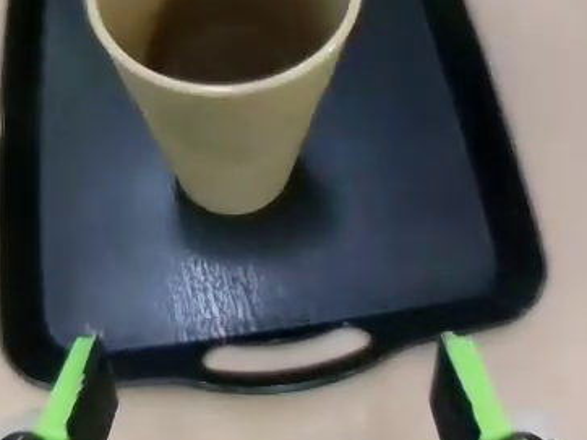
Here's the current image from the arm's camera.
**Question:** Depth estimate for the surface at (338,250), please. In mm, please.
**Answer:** Maybe 316 millimetres.

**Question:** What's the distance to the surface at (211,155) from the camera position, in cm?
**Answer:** Maybe 21.5 centimetres.

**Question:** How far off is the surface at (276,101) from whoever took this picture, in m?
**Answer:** I'd estimate 0.174 metres.

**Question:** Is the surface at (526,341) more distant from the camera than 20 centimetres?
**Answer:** yes

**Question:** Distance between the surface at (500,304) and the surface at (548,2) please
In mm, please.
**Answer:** Best guess: 228 millimetres.

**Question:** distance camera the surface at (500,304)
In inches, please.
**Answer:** Roughly 12.0 inches from the viewpoint.

